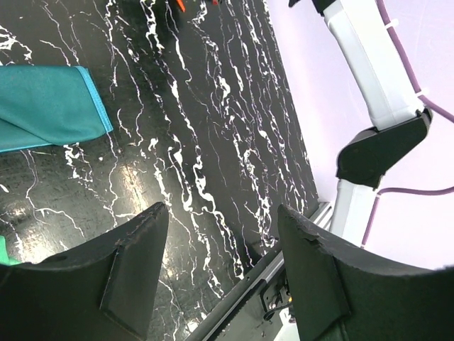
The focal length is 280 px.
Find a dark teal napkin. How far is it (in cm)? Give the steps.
Location: (51, 104)
Edges: (56, 66), (56, 144)
Apparent span = 144 - 66 = 78 px
Actual span: about 8.6 cm
Distance from the camera = focal length * actual span / apparent span = 280 * 8.6 / 78 = 30.9 cm
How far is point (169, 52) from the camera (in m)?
0.44
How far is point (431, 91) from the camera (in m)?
0.59
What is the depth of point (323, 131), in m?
0.75
